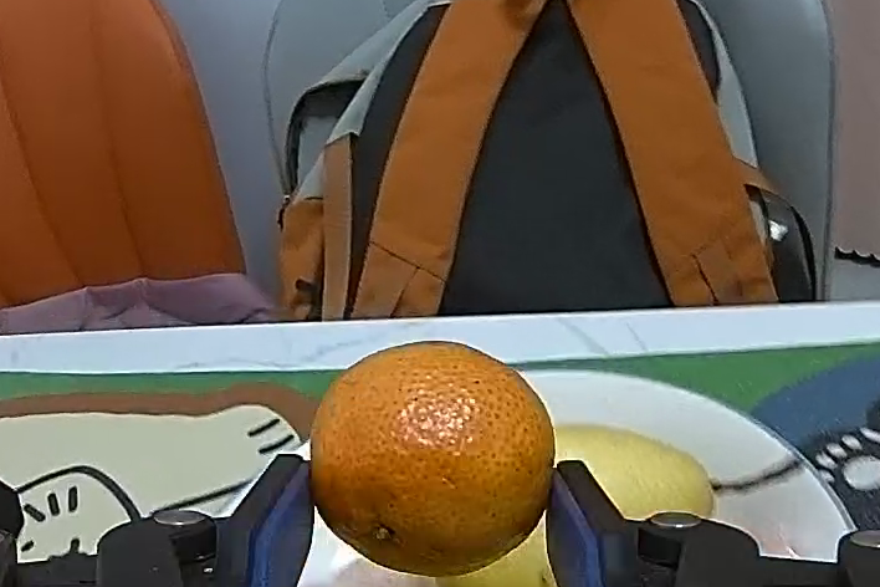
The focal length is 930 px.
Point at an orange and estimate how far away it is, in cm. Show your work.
Location: (431, 442)
Endpoints: (311, 459), (553, 459)
Apparent size = 553 - 311 = 242 px
Actual size ≈ 3.6 cm
Depth = focal length · actual size / apparent size = 930 · 3.6 / 242 = 13.8 cm
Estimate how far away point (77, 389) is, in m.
0.449
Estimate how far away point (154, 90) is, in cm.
93.0
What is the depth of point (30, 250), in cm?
101.7
